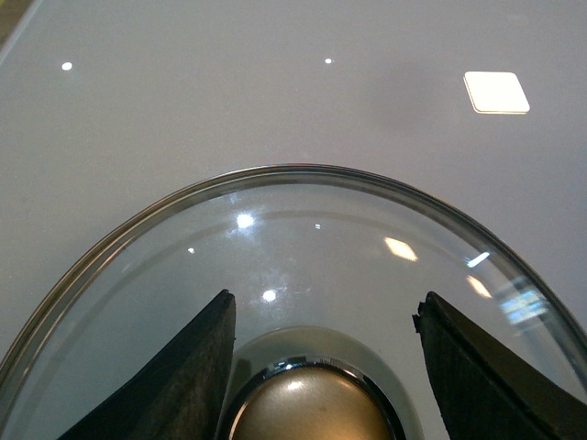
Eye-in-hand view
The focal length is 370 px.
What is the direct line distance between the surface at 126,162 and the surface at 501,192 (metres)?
0.227 meters.
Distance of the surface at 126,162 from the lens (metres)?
0.224 meters.
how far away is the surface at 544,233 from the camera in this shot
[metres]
0.199 meters.
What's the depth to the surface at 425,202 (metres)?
0.201 meters.
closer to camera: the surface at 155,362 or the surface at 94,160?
The surface at 155,362.
